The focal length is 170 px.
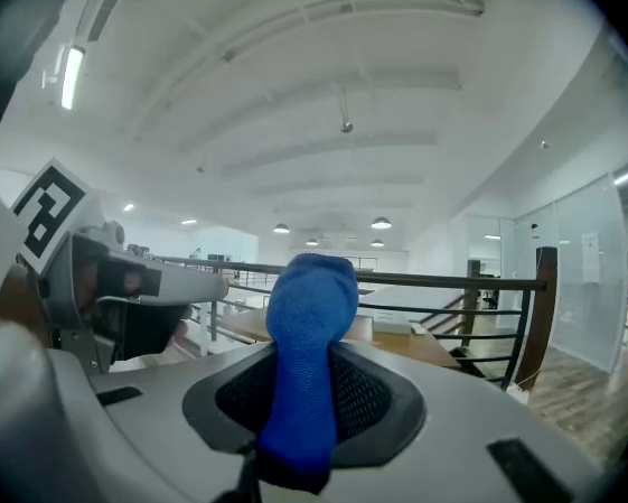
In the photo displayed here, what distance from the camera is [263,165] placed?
3.912 meters

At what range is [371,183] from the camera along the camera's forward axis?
4.310m

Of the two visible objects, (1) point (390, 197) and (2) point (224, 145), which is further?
(1) point (390, 197)

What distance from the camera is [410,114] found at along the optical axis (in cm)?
227.4

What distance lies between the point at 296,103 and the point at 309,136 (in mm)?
851

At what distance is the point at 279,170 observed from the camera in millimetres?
4135

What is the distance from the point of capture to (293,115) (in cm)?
256.2

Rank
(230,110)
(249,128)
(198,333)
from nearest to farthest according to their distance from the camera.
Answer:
(198,333) → (230,110) → (249,128)

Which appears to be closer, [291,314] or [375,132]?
[291,314]

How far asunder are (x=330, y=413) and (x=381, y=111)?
353.0 centimetres

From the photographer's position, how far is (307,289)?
0.114 meters

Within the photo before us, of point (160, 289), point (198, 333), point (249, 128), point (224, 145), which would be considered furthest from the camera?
point (224, 145)

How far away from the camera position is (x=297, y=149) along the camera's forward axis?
3420 mm

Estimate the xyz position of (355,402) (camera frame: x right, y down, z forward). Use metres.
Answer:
(0.023, 0.080, 0.071)

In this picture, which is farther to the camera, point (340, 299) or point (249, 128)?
point (249, 128)

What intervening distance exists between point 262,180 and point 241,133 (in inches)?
65.99

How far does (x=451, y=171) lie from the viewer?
2327 mm

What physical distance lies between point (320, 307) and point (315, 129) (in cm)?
364.8

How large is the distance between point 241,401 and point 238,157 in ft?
14.868

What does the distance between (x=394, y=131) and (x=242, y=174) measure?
3.767 metres

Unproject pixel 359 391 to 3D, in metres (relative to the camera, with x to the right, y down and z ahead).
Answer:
(0.024, 0.070, 0.069)

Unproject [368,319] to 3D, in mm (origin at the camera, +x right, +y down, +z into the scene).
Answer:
(323, 395, 926)

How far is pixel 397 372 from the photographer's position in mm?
62
